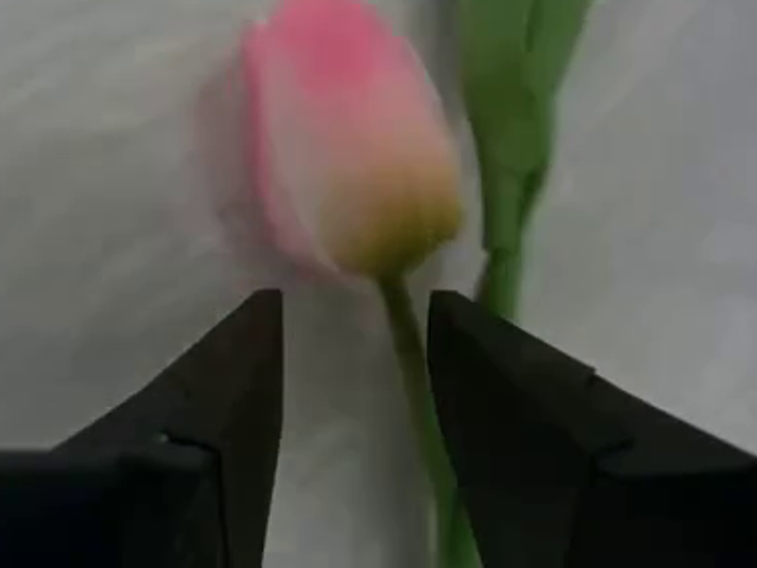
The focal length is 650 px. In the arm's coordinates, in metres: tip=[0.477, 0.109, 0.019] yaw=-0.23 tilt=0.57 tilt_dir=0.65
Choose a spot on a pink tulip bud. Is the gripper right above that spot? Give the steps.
Pink tulip bud: pixel (347, 146)
Going straight down, the gripper lands at: (337, 321)
Gap right in the image ≈ -0.005 m
Gap up in the image ≈ 0.029 m
Image right, in the arm's axes = (cos(yaw), sin(yaw)) = (cos(-0.23), sin(-0.23)) = (0.974, -0.228)
Image up, in the arm's axes = (-sin(yaw), cos(yaw)) = (0.228, 0.974)
Move = gap right × image right + gap up × image up = -0.005 × (0.974, -0.228) + 0.029 × (0.228, 0.974) = (0.002, 0.029) m
New position = tip + move = (0.477, 0.109) + (0.002, 0.029) = (0.479, 0.138) m
Length of the move = √(0.002² + 0.029²) = 0.029 m
Lined up (within 0.02 m)? 0.029 ≥ 0.02, so no
